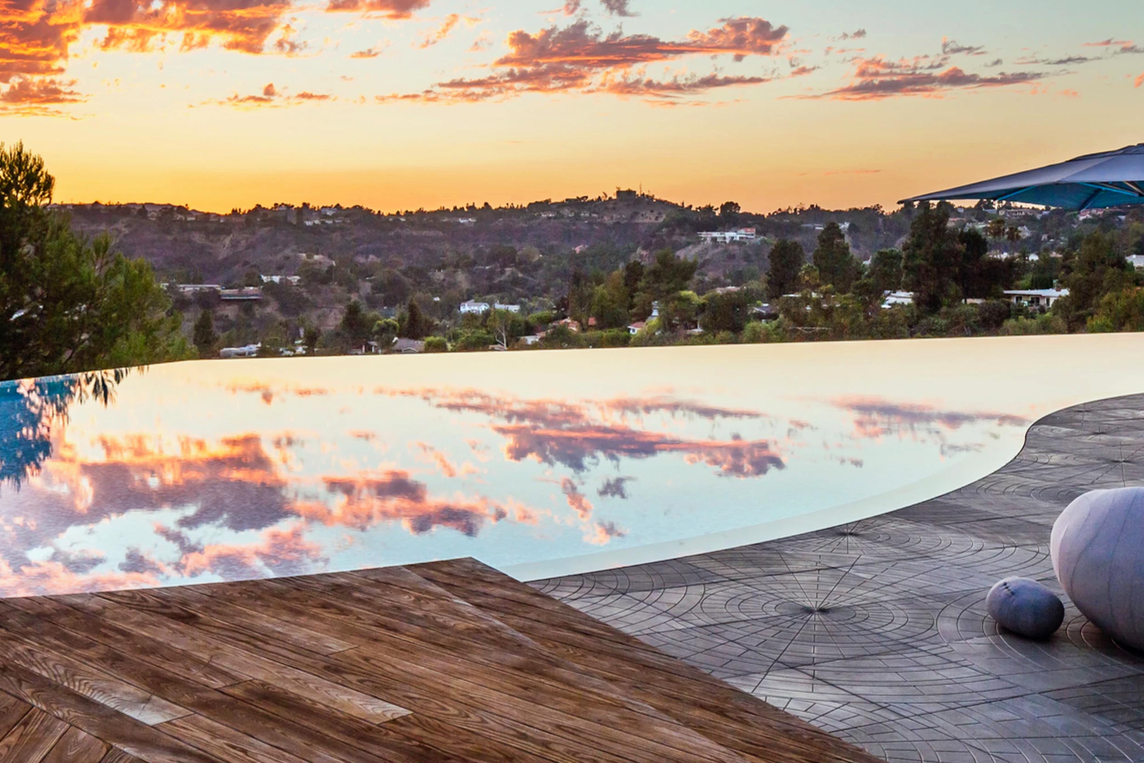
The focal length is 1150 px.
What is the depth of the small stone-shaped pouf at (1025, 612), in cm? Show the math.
Endpoints: (986, 609), (1064, 609)
Actual span ~ 23.8 cm
Span in the image = 1064 - 986 = 78 px
Depth = focal length * actual span / span in the image = 1150 * 23.8 / 78 = 350.9 cm
